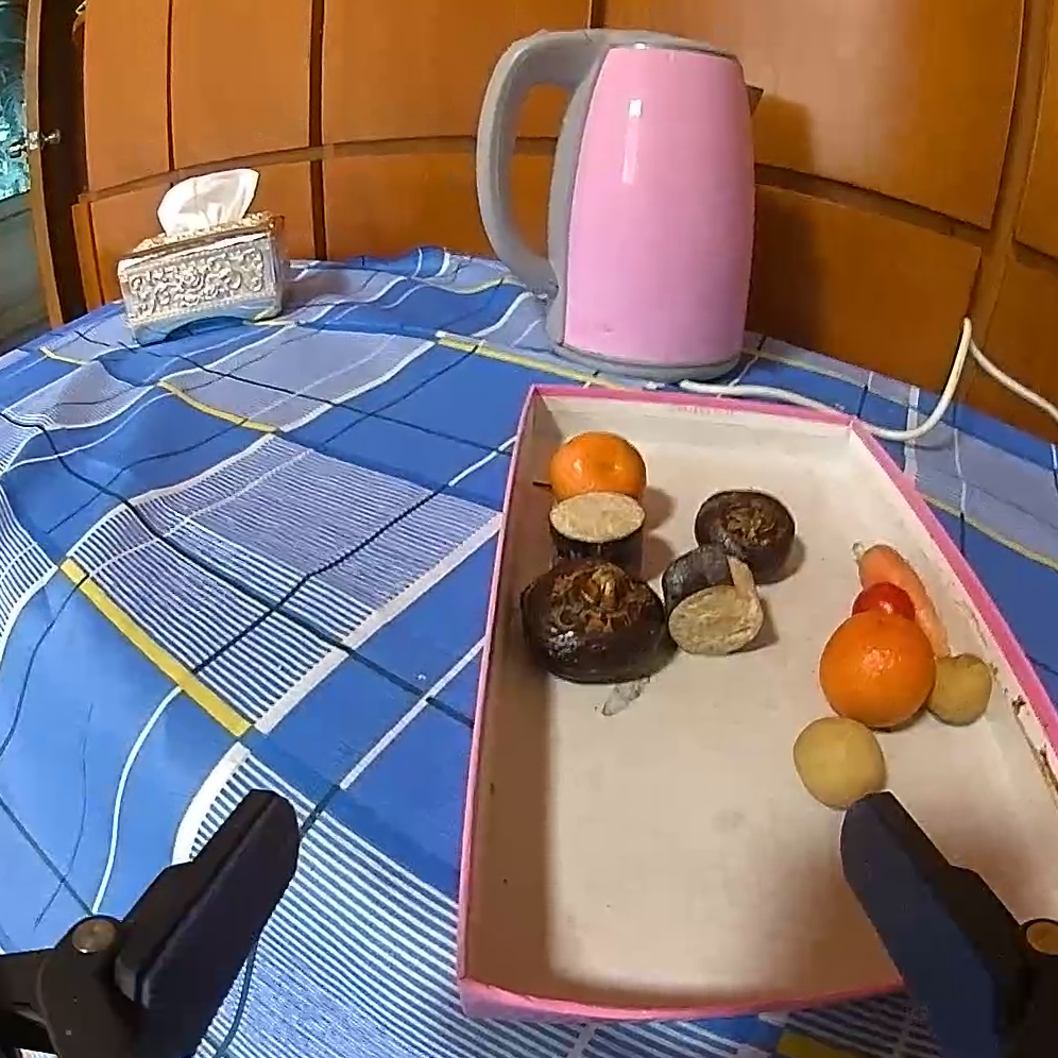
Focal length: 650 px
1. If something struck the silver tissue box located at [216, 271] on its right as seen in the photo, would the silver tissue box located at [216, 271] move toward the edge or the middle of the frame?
the edge
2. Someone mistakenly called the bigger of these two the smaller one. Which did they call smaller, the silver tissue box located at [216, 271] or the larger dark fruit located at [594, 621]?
the silver tissue box
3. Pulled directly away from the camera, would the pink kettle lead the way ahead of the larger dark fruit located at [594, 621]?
yes
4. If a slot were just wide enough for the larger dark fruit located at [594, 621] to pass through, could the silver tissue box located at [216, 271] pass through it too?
no
